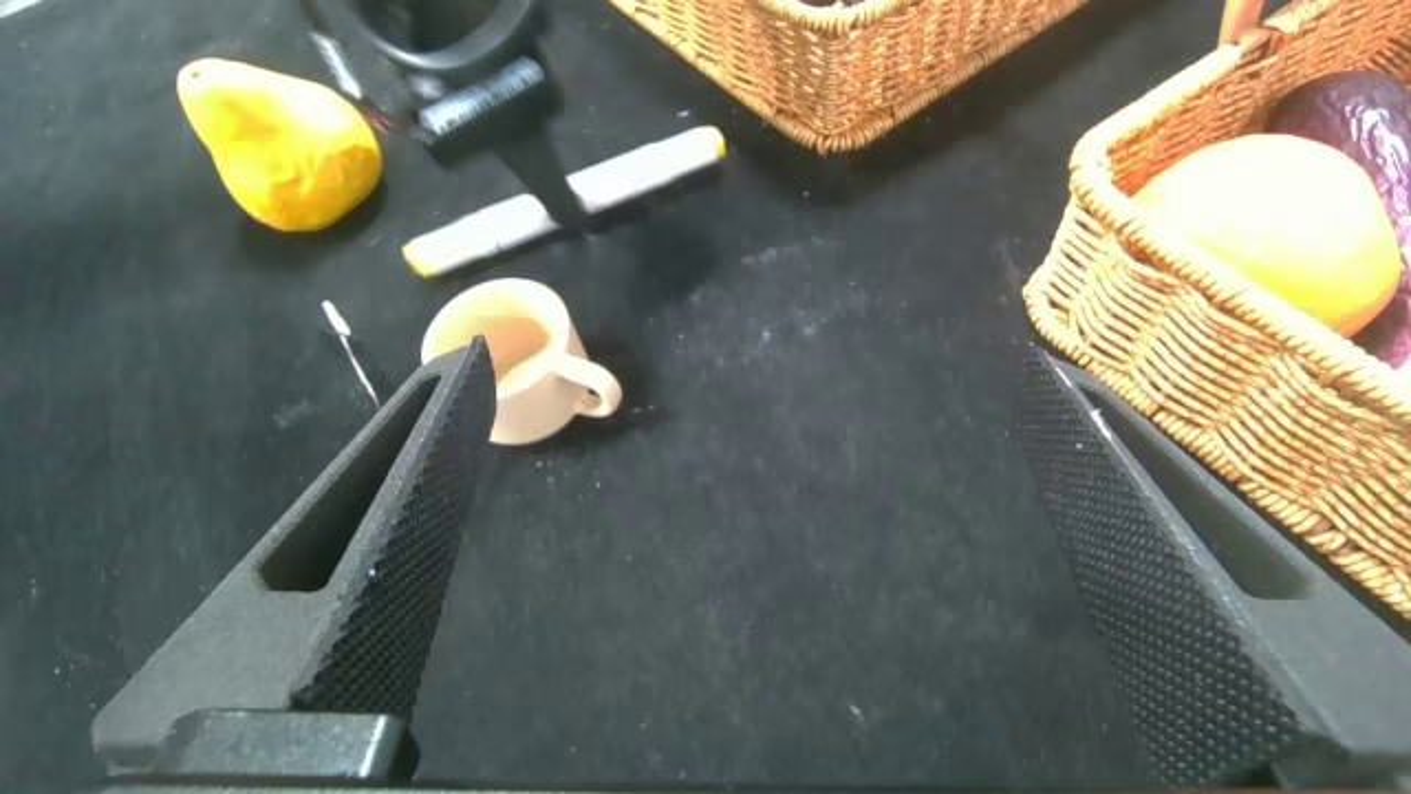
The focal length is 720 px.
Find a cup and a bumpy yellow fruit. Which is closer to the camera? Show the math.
Cup: at (556, 387), depth ~ 25.9 cm
Bumpy yellow fruit: at (287, 135), depth ~ 32.6 cm
Compare the depths: 25.9 < 32.6
Closer: cup
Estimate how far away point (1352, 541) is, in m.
0.208
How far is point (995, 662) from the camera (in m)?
0.215
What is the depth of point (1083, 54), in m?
0.353
